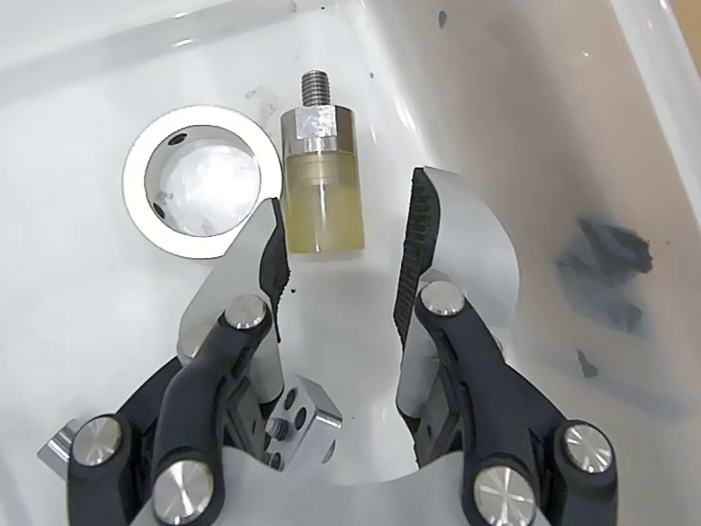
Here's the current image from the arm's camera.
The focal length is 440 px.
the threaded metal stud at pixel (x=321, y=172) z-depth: 13.4 cm
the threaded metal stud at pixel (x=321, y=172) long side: 5.8 cm
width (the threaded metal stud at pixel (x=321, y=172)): 2.3 cm
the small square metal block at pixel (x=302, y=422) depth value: 12.9 cm
